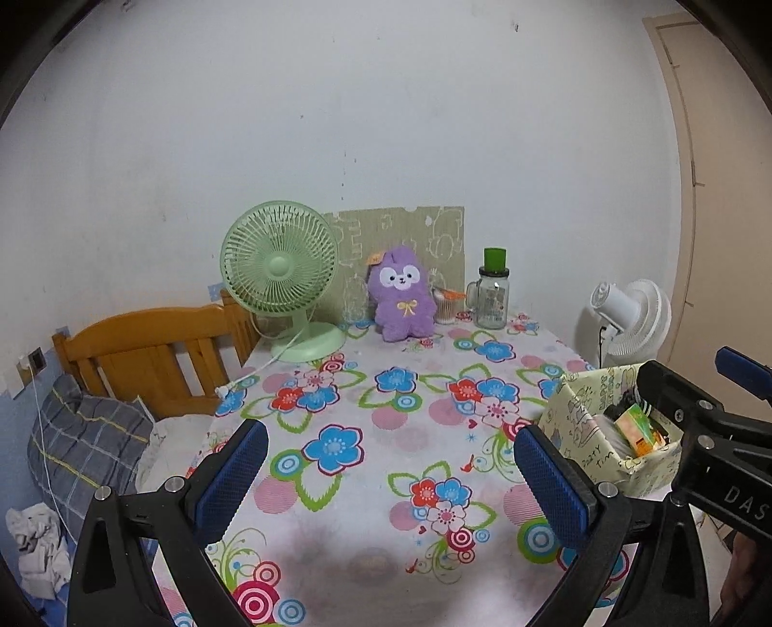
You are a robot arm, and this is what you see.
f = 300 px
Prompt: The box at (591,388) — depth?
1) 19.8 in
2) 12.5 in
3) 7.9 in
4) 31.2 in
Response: 2)

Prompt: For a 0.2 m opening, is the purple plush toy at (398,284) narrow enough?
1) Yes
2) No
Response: 1)

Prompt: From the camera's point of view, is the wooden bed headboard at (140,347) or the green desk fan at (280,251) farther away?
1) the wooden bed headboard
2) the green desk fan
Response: 1)

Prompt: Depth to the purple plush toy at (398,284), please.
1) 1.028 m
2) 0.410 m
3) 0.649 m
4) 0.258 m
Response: 3)

